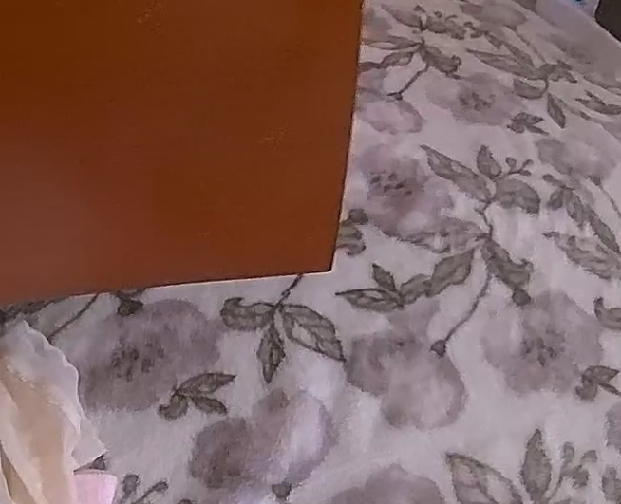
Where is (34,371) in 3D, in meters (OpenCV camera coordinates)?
(-0.111, 0.047, 0.212)

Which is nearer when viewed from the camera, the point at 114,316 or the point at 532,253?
the point at 114,316

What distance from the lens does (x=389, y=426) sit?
0.257 meters

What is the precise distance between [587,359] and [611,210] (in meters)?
0.123

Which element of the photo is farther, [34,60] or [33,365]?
[33,365]

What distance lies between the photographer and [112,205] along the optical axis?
4.90 inches

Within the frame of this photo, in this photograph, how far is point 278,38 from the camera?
100 mm

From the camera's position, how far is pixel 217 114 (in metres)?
0.111

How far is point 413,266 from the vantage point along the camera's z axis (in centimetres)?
31.3

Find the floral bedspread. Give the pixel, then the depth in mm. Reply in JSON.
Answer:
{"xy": [518, 377], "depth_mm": 279}

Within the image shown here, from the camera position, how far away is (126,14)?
0.090m

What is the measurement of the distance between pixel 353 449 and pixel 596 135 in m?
0.317

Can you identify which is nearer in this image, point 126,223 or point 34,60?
point 34,60

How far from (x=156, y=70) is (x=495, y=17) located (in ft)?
1.600

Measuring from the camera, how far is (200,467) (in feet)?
0.778

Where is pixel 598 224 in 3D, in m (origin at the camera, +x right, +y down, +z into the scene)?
(0.191, -0.027, 0.351)

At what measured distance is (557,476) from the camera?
250 mm
